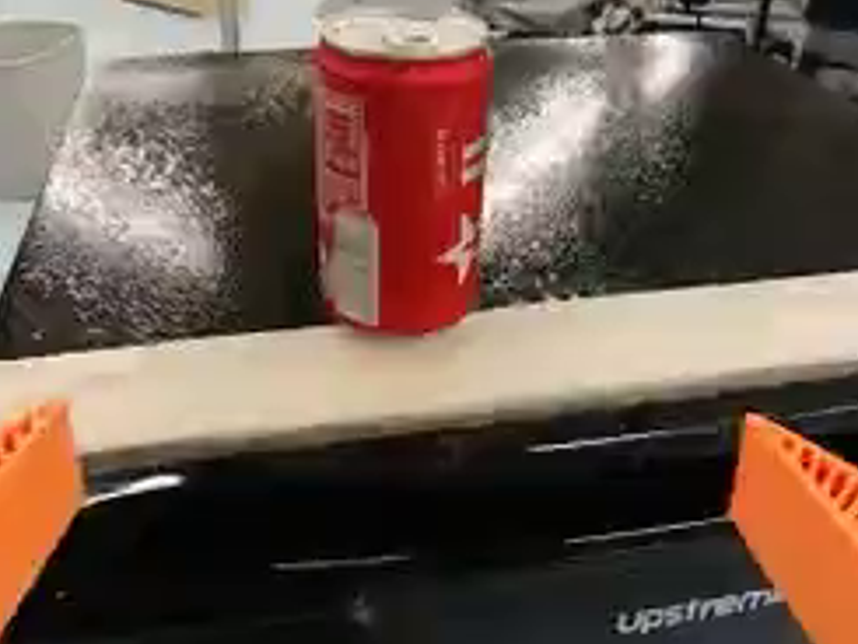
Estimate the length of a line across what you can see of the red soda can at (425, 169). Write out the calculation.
Real size: about 5.5 cm
Edges: (316, 169), (485, 169)
Size in the image = 485 - 316 = 169 px
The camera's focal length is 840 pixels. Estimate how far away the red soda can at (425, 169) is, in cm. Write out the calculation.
Depth = focal length * real size / size in the image = 840 * 5.5 / 169 = 27.3 cm
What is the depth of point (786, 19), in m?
2.249
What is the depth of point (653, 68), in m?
0.570
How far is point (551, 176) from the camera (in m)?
0.423
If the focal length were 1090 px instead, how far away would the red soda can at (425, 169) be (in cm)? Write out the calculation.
Depth = focal length * real size / size in the image = 1090 * 5.5 / 169 = 35.5 cm
